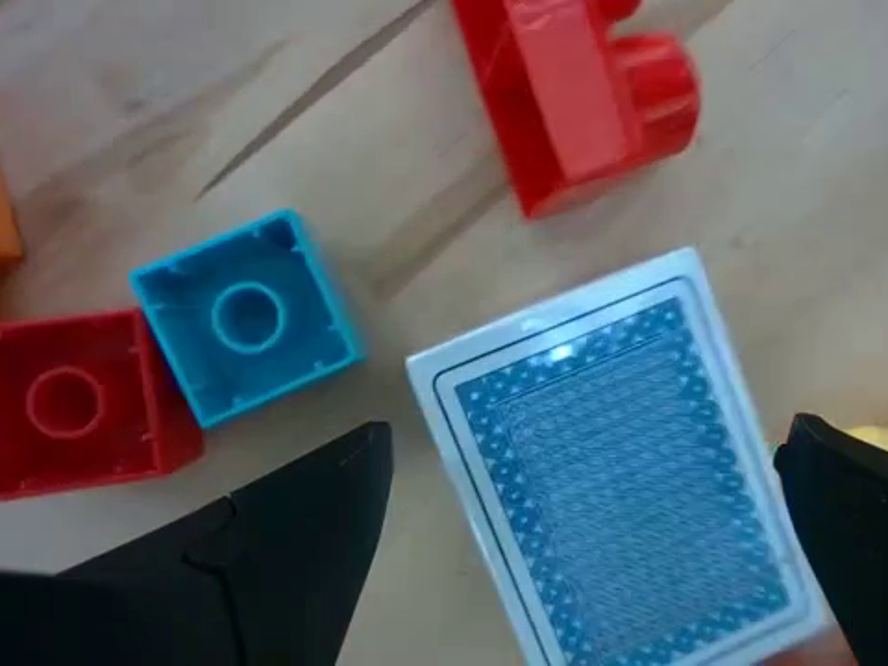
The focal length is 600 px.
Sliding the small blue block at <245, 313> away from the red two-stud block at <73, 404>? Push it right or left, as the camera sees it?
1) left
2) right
2
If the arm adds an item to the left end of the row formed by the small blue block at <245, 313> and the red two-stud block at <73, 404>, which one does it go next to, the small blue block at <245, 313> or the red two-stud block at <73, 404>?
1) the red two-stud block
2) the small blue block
1
